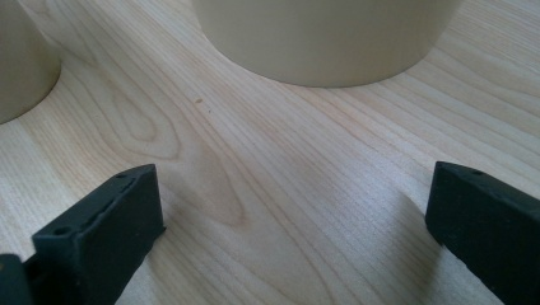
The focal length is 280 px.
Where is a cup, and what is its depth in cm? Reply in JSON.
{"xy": [308, 42], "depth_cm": 10.4}
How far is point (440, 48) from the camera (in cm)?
13.4
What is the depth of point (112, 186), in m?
0.07
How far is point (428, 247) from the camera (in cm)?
9.2
